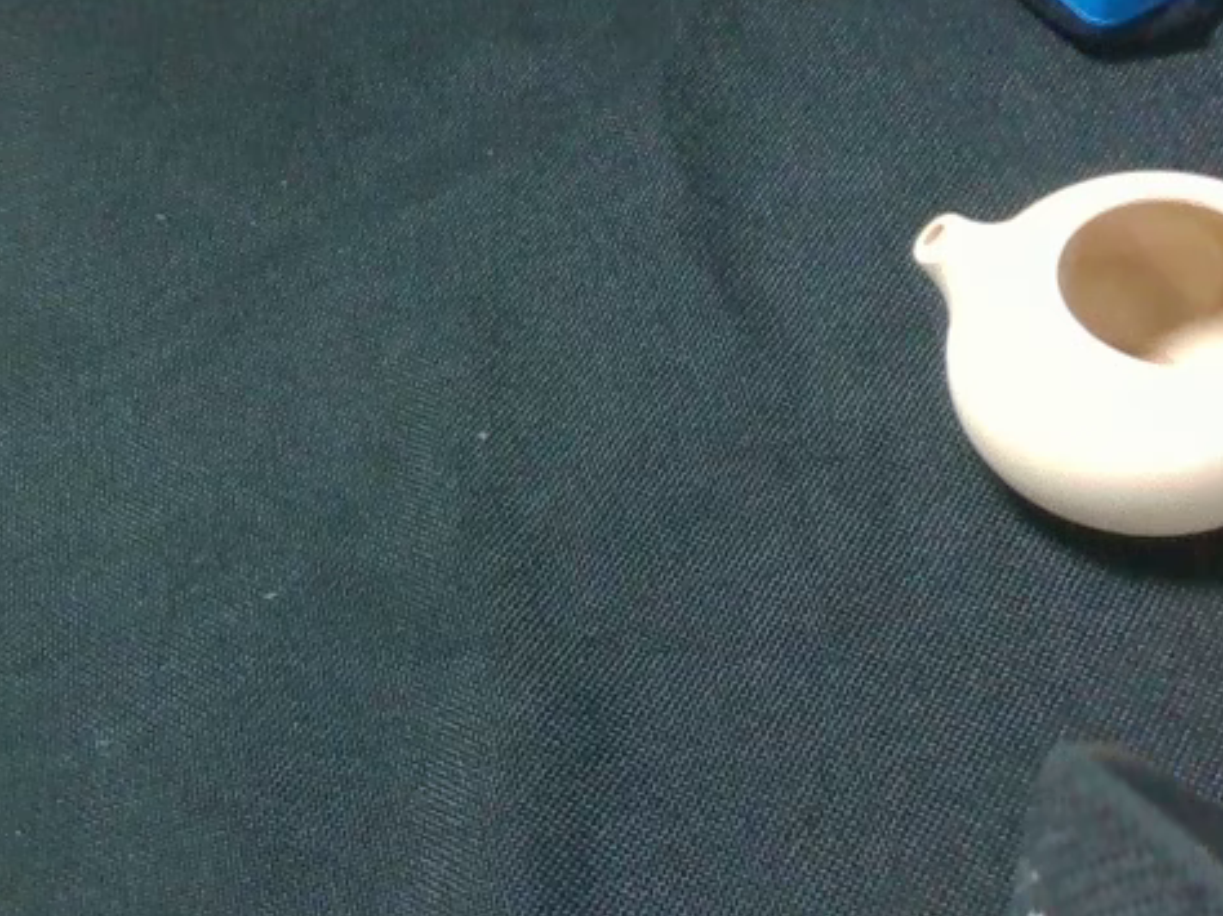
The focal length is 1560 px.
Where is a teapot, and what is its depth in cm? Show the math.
Pixel: (1090, 357)
Edge pixels: (1074, 184), (1074, 519)
Apparent size = 519 − 184 = 335 px
True size ≈ 7.7 cm
Depth = focal length × true size ÷ apparent size = 1560 × 7.7 ÷ 335 = 35.9 cm
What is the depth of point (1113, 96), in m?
0.440
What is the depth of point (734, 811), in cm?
35.0
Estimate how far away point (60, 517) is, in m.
0.417
